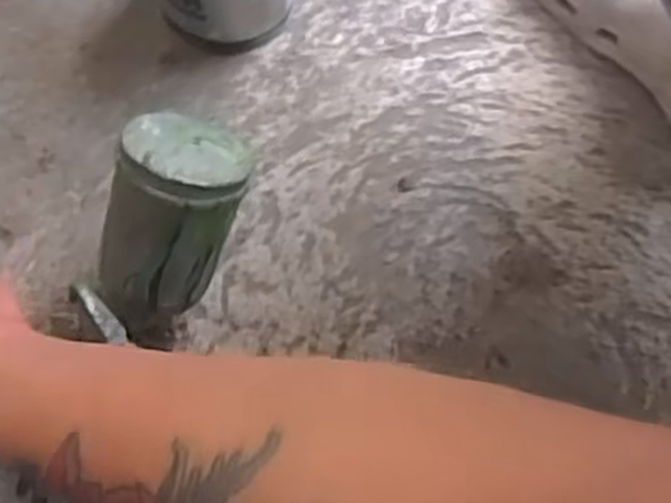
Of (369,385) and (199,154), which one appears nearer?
(369,385)

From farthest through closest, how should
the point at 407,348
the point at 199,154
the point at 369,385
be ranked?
1. the point at 407,348
2. the point at 199,154
3. the point at 369,385

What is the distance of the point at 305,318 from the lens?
0.64 m

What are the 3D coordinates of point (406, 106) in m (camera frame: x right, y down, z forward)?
(0.051, -0.108, 0.690)

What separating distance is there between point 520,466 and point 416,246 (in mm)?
428

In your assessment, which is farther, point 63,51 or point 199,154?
point 63,51

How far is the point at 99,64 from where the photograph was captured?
2.215 feet

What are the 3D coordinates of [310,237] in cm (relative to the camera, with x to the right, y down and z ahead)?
(-1.9, -1.0, 65.5)

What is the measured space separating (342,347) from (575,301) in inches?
6.45

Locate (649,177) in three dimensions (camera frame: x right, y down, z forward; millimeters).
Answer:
(226, -55, 693)

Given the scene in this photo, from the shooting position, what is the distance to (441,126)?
689mm

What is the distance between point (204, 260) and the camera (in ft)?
1.83

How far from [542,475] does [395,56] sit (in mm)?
507

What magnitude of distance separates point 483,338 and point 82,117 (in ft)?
1.07

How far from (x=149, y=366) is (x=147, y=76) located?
40.1cm

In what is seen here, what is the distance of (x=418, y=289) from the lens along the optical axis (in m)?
0.66

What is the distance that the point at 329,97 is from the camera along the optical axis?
687 mm

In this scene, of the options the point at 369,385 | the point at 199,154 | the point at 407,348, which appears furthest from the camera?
the point at 407,348

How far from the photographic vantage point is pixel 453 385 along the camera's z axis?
0.907ft

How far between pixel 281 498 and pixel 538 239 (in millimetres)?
449

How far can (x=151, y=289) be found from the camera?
551mm

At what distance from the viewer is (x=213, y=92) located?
0.68 m

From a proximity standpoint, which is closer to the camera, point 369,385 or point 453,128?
point 369,385
